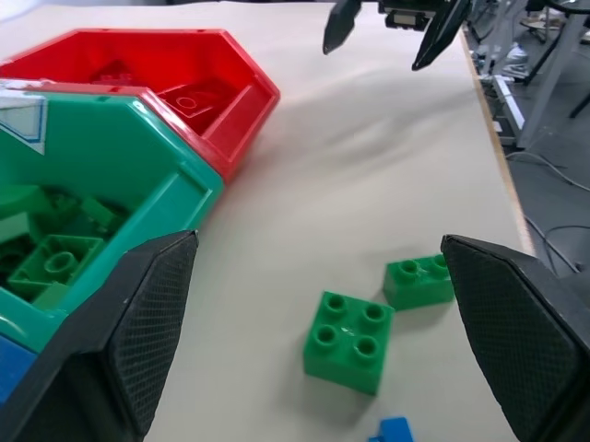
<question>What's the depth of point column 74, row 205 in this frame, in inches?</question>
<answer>9.1 in, roughly.</answer>
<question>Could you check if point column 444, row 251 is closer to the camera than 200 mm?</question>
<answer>Yep.</answer>
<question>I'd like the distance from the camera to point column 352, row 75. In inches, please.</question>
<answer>It's about 15.3 in away.</answer>
